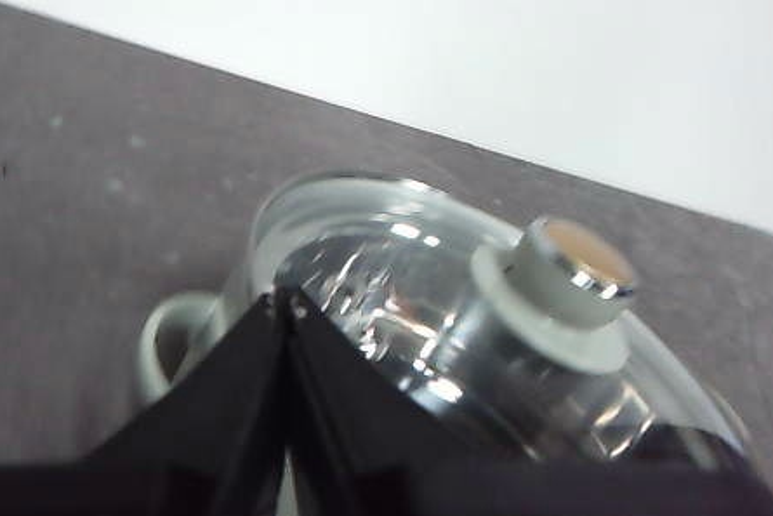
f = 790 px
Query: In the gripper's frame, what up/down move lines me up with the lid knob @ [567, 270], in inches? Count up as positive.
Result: -2.9
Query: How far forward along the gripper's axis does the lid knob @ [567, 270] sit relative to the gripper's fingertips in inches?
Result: 5.9
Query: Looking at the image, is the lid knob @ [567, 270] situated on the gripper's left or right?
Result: right
